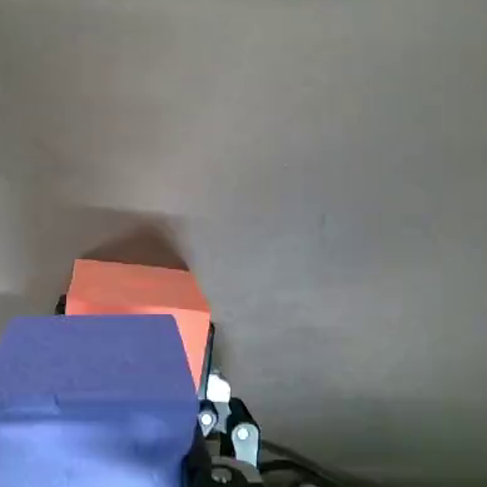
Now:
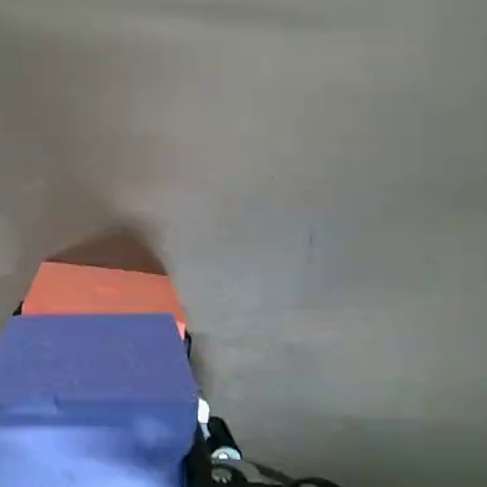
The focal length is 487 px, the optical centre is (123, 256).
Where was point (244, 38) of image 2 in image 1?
[254, 49]
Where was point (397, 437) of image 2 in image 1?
[406, 411]
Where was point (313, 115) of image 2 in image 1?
[319, 116]
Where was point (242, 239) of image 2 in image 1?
[257, 232]
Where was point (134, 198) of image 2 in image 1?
[157, 198]
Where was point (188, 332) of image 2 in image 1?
[212, 322]
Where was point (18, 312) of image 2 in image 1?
[61, 305]
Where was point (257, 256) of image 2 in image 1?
[271, 246]
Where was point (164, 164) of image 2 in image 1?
[184, 166]
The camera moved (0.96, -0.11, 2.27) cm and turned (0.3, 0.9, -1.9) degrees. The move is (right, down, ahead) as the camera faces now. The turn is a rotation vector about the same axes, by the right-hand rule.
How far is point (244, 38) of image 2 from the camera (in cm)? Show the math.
Same point in image 1: (254, 49)
Lens distortion: small
Without the rotation = (254, 49) rotated by (-0.3, -0.9, 1.9) degrees = (252, 57)
Parallax in y = 57 − 38 = 19 px
Pixels from centre = 57 − 256 = -199 px
Depth = (focal length × move down − pixels from centre × move ahead) ÷ parallax = (487 × (-0.11) − (-199) × 2.27) ÷ 19 = (-53.57 − (-451.73)) ÷ 19 = 398.16 ÷ 19 = 21.0 cm
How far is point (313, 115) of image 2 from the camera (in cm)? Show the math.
Same point in image 1: (319, 116)
Lens distortion: small
Without the rotation = (319, 116) rotated by (-0.3, -0.9, 1.9) degrees = (314, 126)
Parallax in y = 126 − 115 = 11 px
Pixels from centre = 126 − 256 = -130 px
Depth = (focal length × move down − pixels from centre × move ahead) ÷ parallax = (487 × (-0.11) − (-130) × 2.27) ÷ 11 = (-53.57 − (-295.1)) ÷ 11 = 241.53 ÷ 11 = 22.0 cm
